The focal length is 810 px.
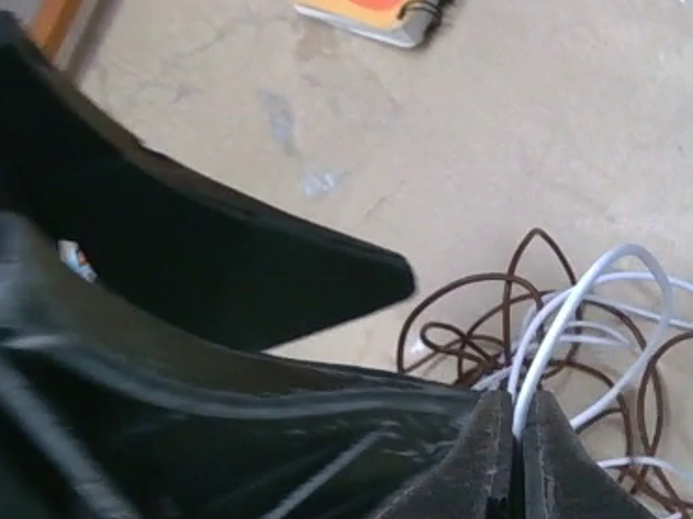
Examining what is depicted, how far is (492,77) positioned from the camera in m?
0.299

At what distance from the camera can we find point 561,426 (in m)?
0.117

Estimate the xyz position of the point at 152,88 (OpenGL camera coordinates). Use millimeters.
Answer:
(-91, 83, -434)

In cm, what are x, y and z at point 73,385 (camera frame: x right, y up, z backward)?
(-4.1, -2.0, -13.5)

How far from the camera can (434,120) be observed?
0.313 meters

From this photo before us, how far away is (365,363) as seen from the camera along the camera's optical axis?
0.314 m

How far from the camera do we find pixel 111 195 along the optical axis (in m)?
0.206

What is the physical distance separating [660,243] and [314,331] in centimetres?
11.0

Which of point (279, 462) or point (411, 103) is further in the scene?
point (411, 103)

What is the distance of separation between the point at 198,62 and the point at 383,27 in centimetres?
12.3

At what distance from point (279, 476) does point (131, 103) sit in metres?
0.311

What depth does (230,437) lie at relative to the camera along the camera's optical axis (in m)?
0.160

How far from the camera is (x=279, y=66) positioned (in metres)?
0.376

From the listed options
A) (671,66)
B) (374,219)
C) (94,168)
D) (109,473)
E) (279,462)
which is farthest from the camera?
(374,219)

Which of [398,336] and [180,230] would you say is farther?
[398,336]

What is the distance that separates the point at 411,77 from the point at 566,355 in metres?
0.130

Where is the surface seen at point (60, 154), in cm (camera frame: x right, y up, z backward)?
(-6.1, 2.3, -19.9)

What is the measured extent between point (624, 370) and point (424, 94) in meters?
0.136

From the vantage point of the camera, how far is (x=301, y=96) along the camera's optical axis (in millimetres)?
363

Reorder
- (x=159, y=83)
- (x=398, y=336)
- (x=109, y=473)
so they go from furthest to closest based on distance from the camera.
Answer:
(x=159, y=83)
(x=398, y=336)
(x=109, y=473)

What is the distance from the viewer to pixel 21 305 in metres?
0.120

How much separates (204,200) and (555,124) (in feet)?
0.420
